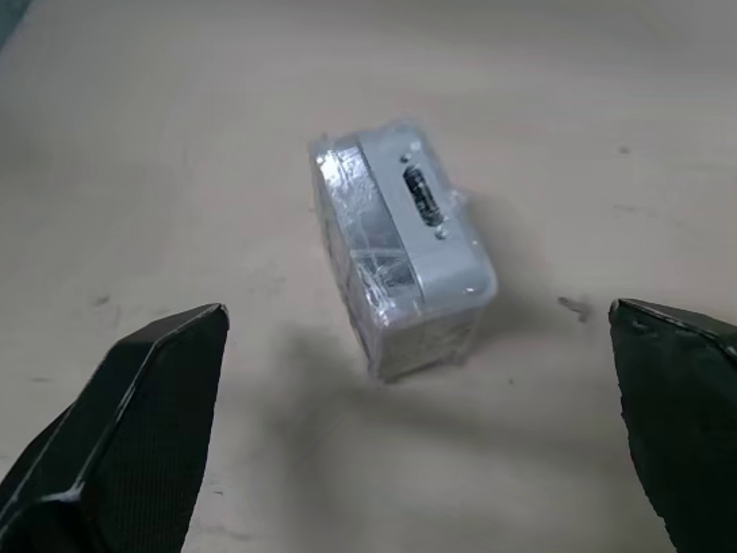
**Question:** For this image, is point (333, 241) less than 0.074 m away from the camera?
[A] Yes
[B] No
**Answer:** [B] No

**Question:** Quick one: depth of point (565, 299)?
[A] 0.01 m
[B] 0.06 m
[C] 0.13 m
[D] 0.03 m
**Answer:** [C] 0.13 m

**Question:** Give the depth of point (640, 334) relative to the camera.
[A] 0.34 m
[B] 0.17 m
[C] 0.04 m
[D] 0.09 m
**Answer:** [D] 0.09 m

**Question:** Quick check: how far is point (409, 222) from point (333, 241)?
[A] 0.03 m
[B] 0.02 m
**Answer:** [B] 0.02 m

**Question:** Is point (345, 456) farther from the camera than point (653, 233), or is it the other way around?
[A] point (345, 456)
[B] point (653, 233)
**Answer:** [B] point (653, 233)

